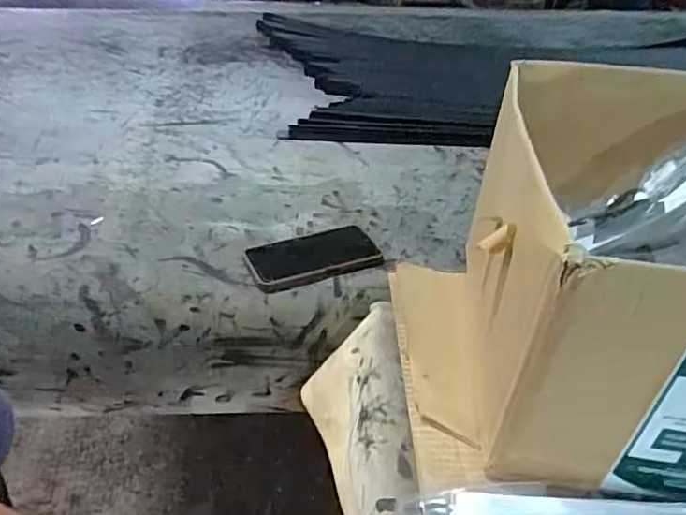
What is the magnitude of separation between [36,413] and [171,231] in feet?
0.99

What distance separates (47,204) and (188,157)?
224 millimetres

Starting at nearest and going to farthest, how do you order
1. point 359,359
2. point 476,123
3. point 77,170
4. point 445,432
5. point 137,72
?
point 445,432 < point 359,359 < point 77,170 < point 476,123 < point 137,72

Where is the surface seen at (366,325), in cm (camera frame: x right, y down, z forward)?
(2.6, 7.5, 68.8)

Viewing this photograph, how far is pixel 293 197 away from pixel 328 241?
12.0 cm

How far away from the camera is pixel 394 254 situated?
81.2 cm

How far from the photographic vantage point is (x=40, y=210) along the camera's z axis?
32.31 inches

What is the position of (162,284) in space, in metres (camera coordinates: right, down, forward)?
(-0.212, 0.031, 0.718)

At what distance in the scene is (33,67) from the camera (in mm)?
1198

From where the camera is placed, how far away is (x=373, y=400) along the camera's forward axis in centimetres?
61.0

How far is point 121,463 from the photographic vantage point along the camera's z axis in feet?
4.71

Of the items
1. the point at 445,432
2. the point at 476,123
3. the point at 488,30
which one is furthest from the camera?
the point at 488,30

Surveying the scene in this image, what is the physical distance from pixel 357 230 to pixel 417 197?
14.2 cm

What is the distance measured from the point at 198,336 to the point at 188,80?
0.67m

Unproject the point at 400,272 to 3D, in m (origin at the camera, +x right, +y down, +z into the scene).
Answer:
(0.069, 0.018, 0.756)

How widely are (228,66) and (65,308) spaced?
760 mm

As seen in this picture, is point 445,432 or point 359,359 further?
point 359,359

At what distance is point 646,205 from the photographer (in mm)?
630

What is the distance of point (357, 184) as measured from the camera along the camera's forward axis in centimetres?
93.3

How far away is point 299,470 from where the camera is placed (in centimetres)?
140.6

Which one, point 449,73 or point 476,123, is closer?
point 476,123

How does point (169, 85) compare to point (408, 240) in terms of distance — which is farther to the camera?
point (169, 85)

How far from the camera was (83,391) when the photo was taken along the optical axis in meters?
0.77
